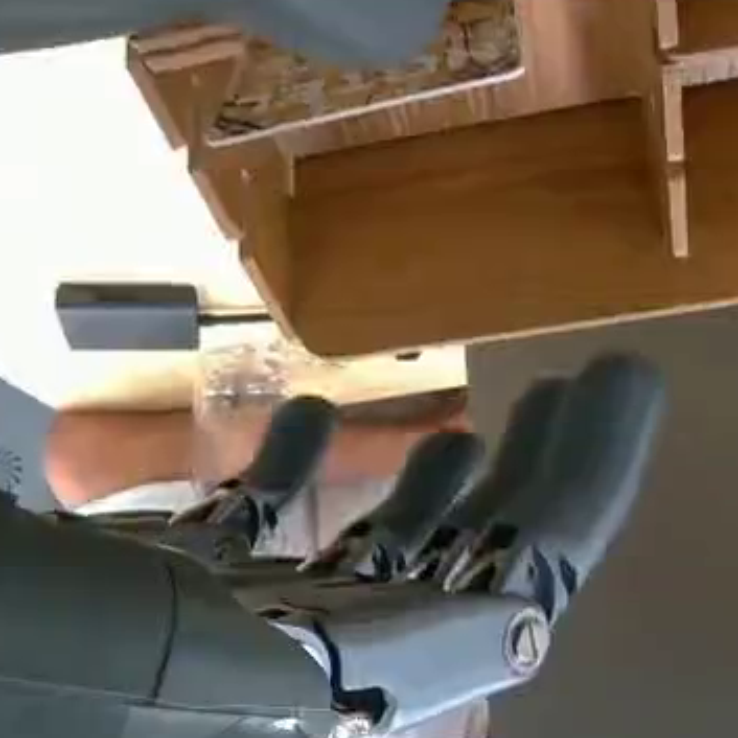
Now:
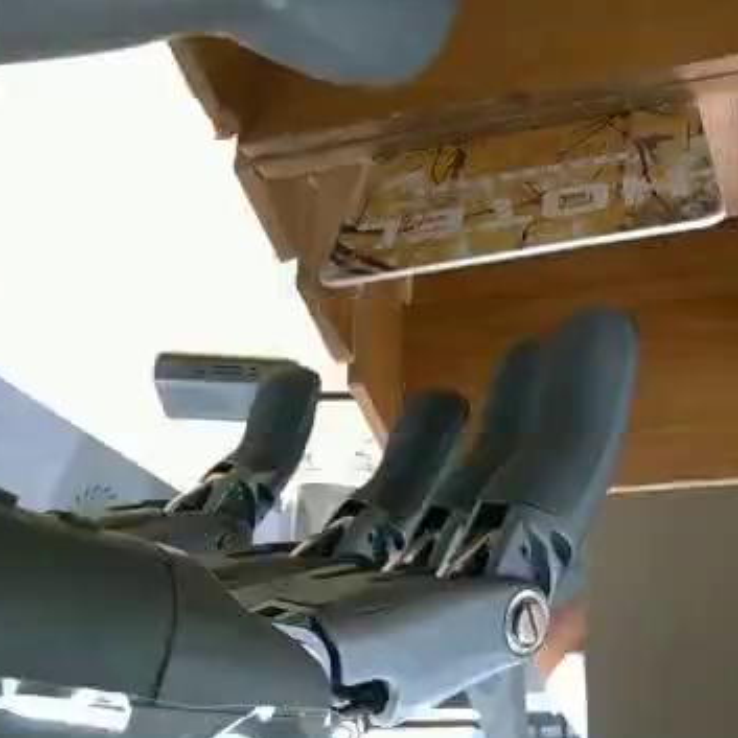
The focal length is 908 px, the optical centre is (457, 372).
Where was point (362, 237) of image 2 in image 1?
[240, 108]
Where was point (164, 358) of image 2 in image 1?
[65, 287]
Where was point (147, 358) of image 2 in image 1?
[49, 288]
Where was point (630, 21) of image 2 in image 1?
out of view
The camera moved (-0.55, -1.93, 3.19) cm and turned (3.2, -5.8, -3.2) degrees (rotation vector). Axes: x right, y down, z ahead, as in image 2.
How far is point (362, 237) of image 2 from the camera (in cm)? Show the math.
Same point in image 1: (240, 108)
Lens distortion: small
With the camera's turn undone = (240, 108) rotated by (-3.2, 5.8, 3.2) degrees = (351, 158)
Disparity in y = 158 - 237 = -79 px
Pixels from centre = 158 - 372 = -214 px
Depth = (focal length * move down - pixels from centre * move ahead) / disparity = (908 * (-1.93) - (-214) * 3.19) / (-79) = (-1752.44 - (-682.66)) / (-79) = -1069.78 / (-79) = 13.5 cm
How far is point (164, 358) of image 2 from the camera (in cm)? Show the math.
Same point in image 1: (65, 287)
Lens distortion: small
With the camera's turn undone = (65, 287) rotated by (-3.2, 5.8, 3.2) degrees = (175, 322)
Disparity in y = 322 - 358 = -36 px
Pixels from centre = 322 - 372 = -50 px
Depth = (focal length * move down - pixels from centre * move ahead) / disparity = (908 * (-1.93) - (-50) * 3.19) / (-36) = (-1752.44 - (-159.5)) / (-36) = -1592.94 / (-36) = 44.2 cm
